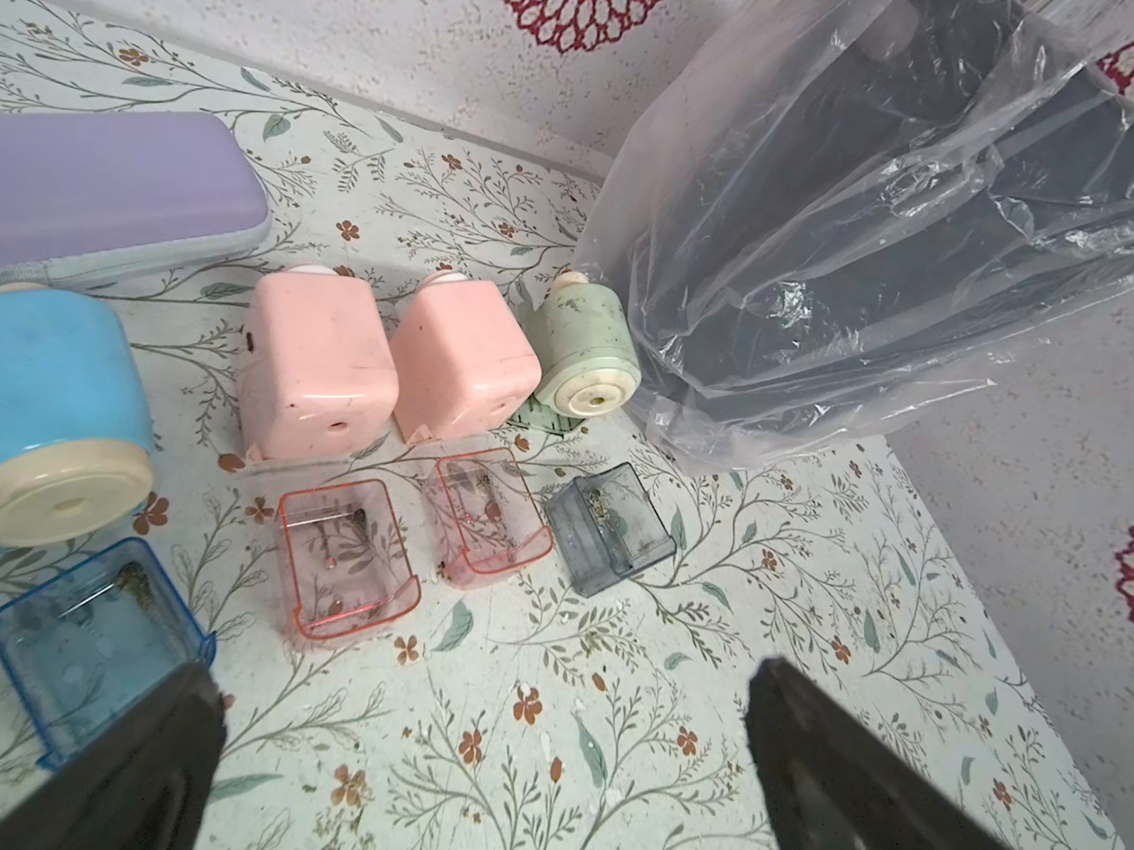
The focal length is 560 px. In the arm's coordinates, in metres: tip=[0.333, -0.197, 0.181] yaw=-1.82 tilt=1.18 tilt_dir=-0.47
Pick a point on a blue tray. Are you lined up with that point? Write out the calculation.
Blue tray: pixel (99, 632)
Going straight down, the gripper lands at: (290, 770)
Gap right in the picture ≈ -0.078 m
Gap up in the picture ≈ 0.038 m
Picture right, in the arm's axes = (cos(yaw), sin(yaw)) = (cos(-1.82), sin(-1.82)) = (-0.247, -0.969)
Picture up, in the arm's axes = (-sin(yaw), cos(yaw)) = (0.969, -0.247)
Move = gap right × picture right + gap up × picture up = -0.078 × (-0.247, -0.969) + 0.038 × (0.969, -0.247) = (0.056, 0.066) m
Target = tip + move = (0.333, -0.197) + (0.056, 0.066) = (0.389, -0.131) m
Length of the move = √(0.056² + 0.066²) = 0.087 m
Lined up (within 0.02 m)? 0.087 ≥ 0.02, so no
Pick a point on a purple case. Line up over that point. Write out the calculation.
Purple case: pixel (65, 199)
Going straight down, the gripper lands at: (290, 770)
Gap right in the picture ≈ -0.145 m
Gap up in the picture ≈ 0.188 m
Picture right, in the arm's axes = (cos(yaw), sin(yaw)) = (cos(-1.82), sin(-1.82)) = (-0.247, -0.969)
Picture up, in the arm's axes = (-sin(yaw), cos(yaw)) = (0.969, -0.247)
Move = gap right × picture right + gap up × picture up = -0.145 × (-0.247, -0.969) + 0.188 × (0.969, -0.247) = (0.218, 0.094) m
Target = tip + move = (0.333, -0.197) + (0.218, 0.094) = (0.551, -0.103) m
Length of the move = √(0.218² + 0.094²) = 0.237 m
Already lined up (within 0.02 m)? 0.237 ≥ 0.02, so no
